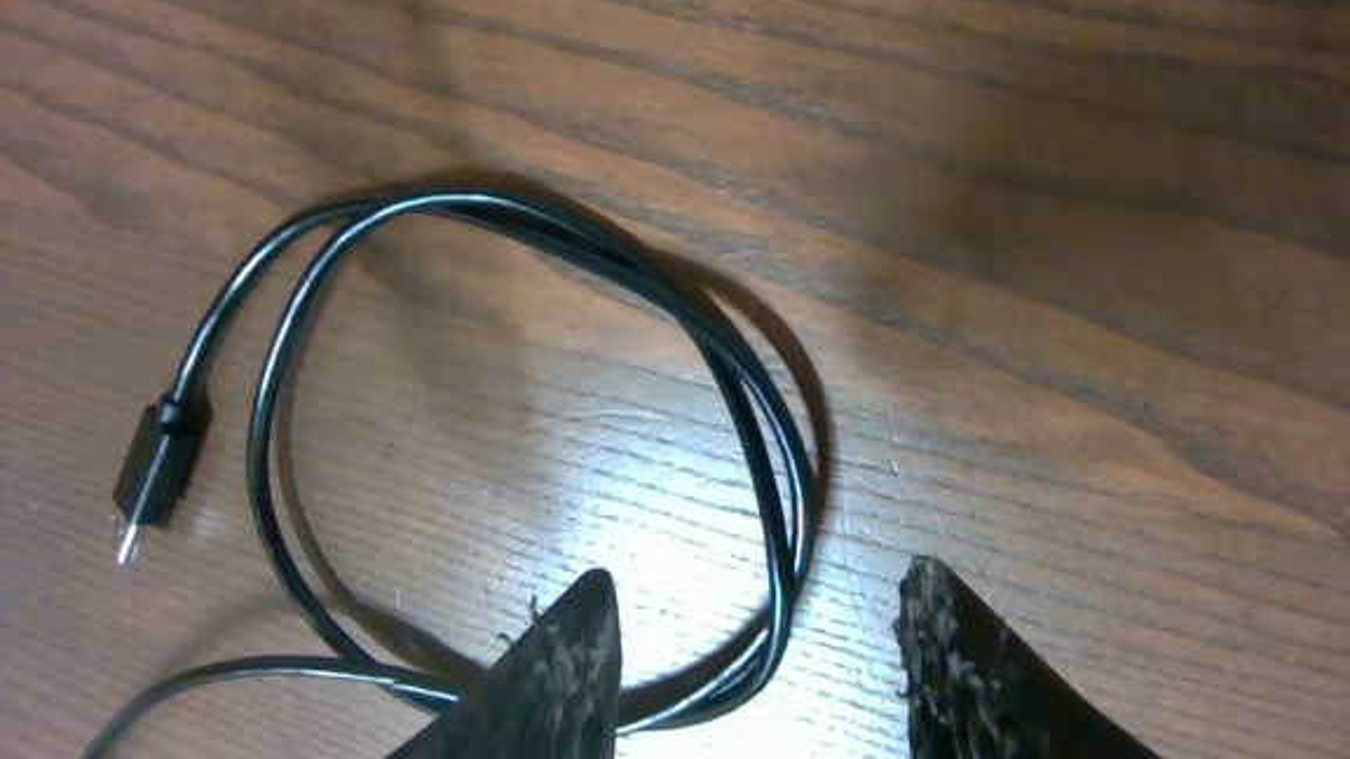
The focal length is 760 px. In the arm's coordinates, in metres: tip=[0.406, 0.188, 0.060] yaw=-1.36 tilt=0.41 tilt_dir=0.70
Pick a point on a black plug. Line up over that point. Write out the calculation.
Black plug: pixel (174, 422)
Spot straight below the gripper: (807, 516)
Gap right in the picture ≈ -0.157 m
Gap up in the picture ≈ 0.014 m
Picture right, in the arm's axes = (cos(yaw), sin(yaw)) = (cos(-1.36), sin(-1.36)) = (0.209, -0.978)
Picture up, in the arm's axes = (-sin(yaw), cos(yaw)) = (0.978, 0.209)
Move = gap right × picture right + gap up × picture up = -0.157 × (0.209, -0.978) + 0.014 × (0.978, 0.209) = (-0.019, 0.156) m
Target = tip + move = (0.406, 0.188) + (-0.019, 0.156) = (0.387, 0.344) m
Distance to move = √((-0.019)² + 0.156²) = 0.157 m
Lined up before the move (within 0.02 m)? 0.157 ≥ 0.02, so no
